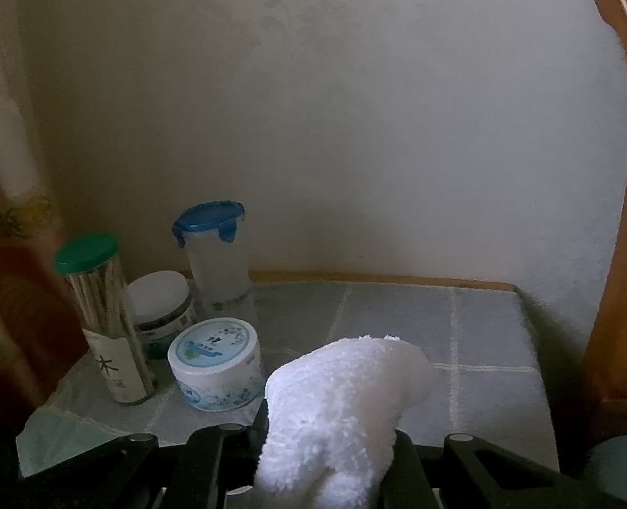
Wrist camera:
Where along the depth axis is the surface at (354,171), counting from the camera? 0.554 m.
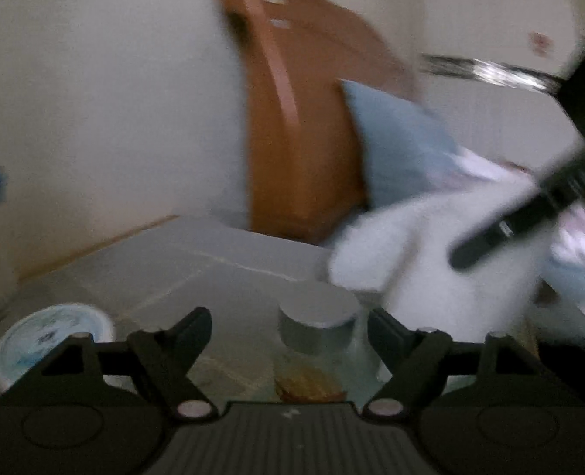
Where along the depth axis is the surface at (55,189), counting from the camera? 0.344 m.
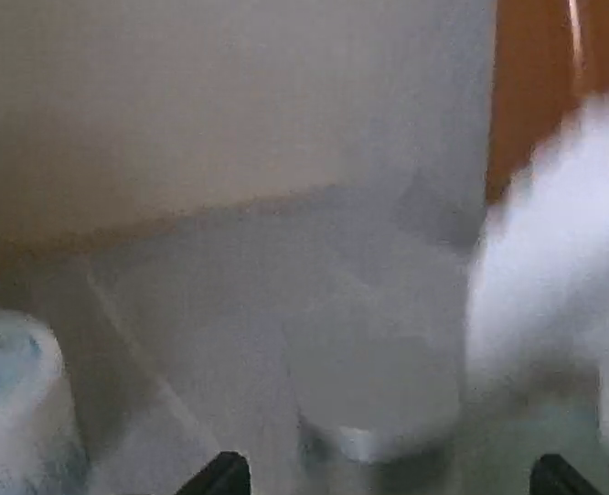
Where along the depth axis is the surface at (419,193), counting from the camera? 0.669 m.
